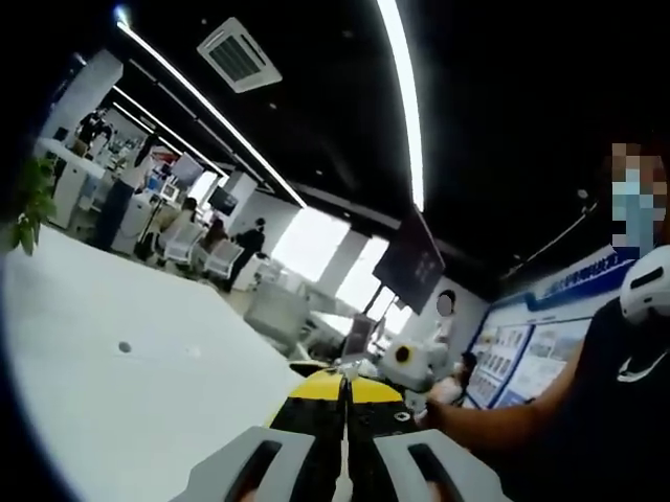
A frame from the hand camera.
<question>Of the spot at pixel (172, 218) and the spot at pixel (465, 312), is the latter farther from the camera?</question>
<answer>yep</answer>
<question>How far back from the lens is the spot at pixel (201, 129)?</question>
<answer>3.69 m</answer>
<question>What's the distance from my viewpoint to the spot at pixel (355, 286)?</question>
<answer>4.95 m</answer>
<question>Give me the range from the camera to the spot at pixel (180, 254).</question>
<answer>2.14 m</answer>
